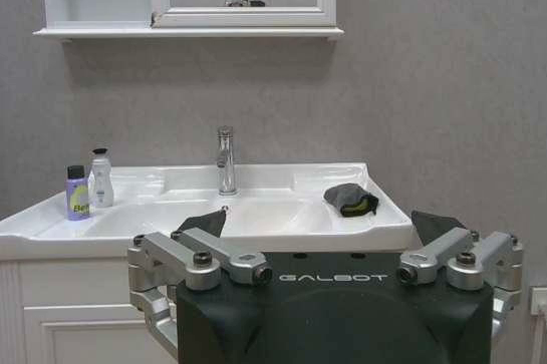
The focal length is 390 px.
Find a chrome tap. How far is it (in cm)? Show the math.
Pixel: (226, 132)
Opposite edges: (223, 126), (227, 194)
Apparent size = sqrt((227 - 223)**2 + (194 - 126)**2) = 68 px
True size ~ 17.6 cm
Distance = focal length * true size / apparent size = 390 * 17.6 / 68 = 100.9 cm
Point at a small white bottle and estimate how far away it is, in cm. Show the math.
Pixel: (100, 190)
Opposite edges: (100, 148), (100, 207)
Apparent size = 207 - 148 = 59 px
True size ~ 13.4 cm
Distance = focal length * true size / apparent size = 390 * 13.4 / 59 = 88.6 cm
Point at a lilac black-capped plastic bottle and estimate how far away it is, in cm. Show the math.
Pixel: (78, 211)
Opposite edges: (75, 165), (79, 219)
Apparent size = sqrt((79 - 75)**2 + (219 - 165)**2) = 54 px
True size ~ 11.3 cm
Distance = focal length * true size / apparent size = 390 * 11.3 / 54 = 81.6 cm
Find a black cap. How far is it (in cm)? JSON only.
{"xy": [74, 170], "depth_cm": 80.7}
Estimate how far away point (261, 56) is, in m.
1.017
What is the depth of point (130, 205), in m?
0.926
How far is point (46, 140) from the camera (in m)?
1.024
